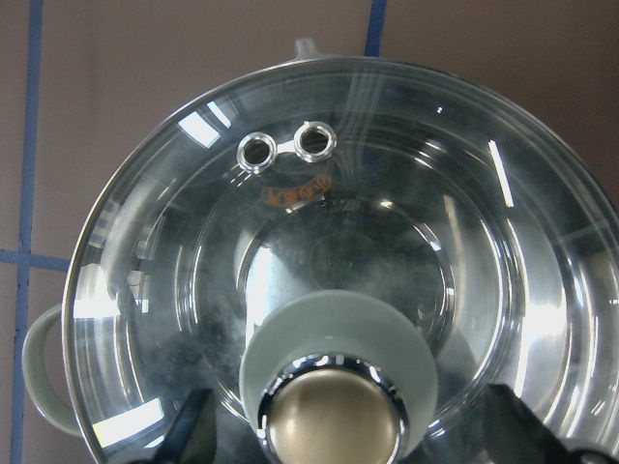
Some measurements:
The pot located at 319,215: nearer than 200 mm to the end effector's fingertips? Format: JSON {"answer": true}
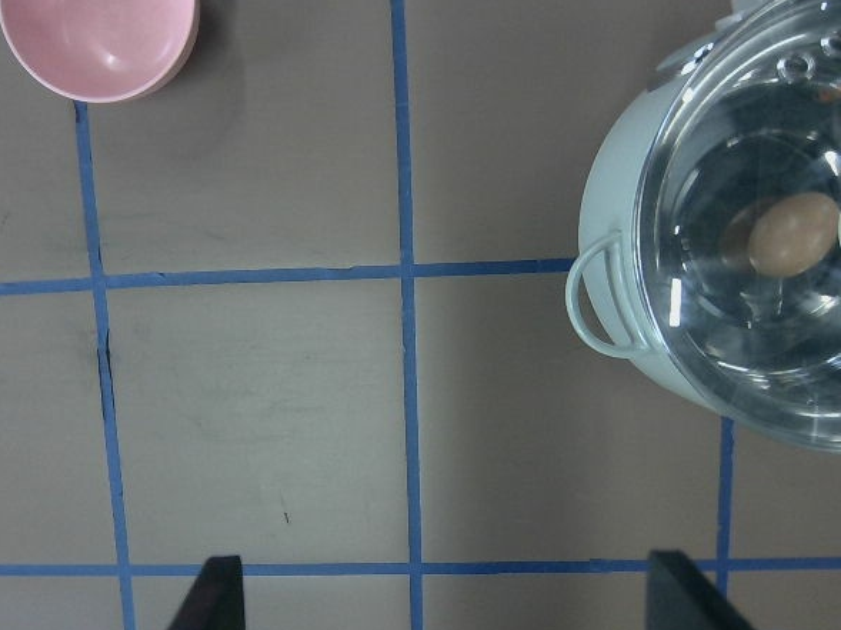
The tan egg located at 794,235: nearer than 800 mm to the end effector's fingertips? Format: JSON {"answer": true}
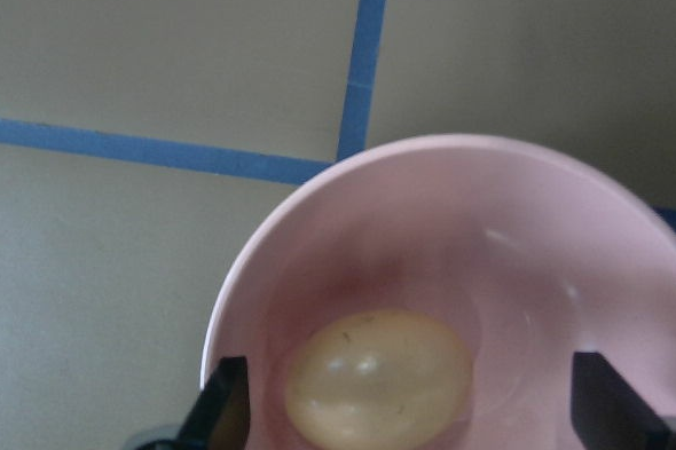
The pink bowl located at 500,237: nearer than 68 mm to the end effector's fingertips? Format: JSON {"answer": true}
